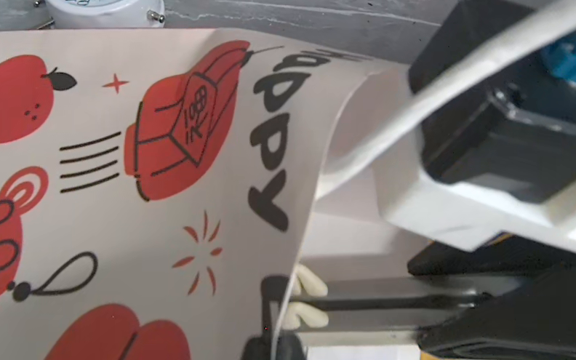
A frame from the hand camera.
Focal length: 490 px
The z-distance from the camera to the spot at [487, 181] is 0.104 metres.
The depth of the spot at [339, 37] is 0.405 metres.
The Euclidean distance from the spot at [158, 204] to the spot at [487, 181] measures 0.094 metres.
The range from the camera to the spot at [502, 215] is 0.109 metres.
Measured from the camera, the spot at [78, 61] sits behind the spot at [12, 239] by 0.029 metres.
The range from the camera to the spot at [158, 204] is 0.151 metres.
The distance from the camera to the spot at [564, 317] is 0.148 metres.
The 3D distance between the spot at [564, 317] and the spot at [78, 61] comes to 0.195 metres.
